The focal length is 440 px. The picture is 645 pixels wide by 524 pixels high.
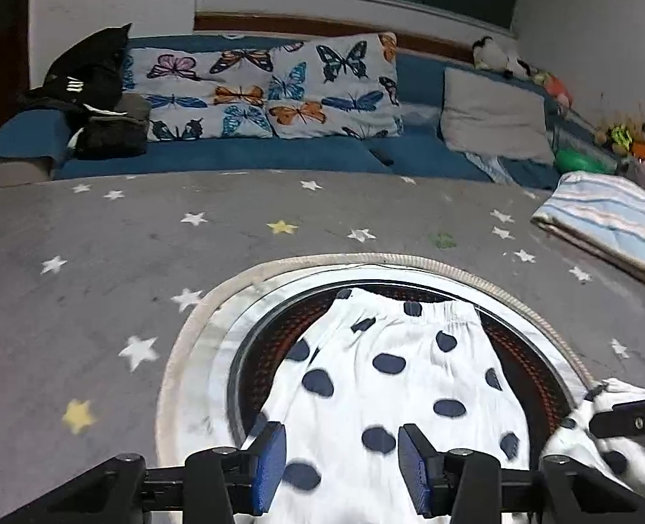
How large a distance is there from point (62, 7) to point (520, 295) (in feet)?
6.960

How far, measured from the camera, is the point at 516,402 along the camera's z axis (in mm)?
265

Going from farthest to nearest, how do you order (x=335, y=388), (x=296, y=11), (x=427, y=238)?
(x=296, y=11) > (x=427, y=238) > (x=335, y=388)

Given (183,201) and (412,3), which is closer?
(183,201)

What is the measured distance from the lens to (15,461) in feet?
0.591

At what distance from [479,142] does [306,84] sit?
2.699 ft

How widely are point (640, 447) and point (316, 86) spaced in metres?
1.749

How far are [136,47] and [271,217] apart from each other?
1.596 metres

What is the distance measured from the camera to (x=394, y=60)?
178.0 centimetres

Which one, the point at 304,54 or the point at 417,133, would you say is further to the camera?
the point at 417,133

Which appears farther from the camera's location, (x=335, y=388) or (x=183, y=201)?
(x=183, y=201)

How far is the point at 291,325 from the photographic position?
306mm

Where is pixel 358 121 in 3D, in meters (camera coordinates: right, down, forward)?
(0.143, -0.590, 1.780)

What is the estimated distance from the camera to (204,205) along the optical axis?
434mm

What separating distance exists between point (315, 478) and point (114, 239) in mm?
279

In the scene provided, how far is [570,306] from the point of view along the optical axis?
14.71 inches

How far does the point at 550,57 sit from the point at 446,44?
0.714 metres

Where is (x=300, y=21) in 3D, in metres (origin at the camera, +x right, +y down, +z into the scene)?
(-0.125, -1.281, 2.095)

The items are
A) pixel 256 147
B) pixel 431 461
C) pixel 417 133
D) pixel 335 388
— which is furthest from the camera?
pixel 417 133

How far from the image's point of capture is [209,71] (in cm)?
161.4

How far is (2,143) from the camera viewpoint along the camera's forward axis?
3.337 feet

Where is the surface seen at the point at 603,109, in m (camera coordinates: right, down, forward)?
(1.493, -0.890, 1.959)

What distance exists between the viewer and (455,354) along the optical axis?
0.297 meters
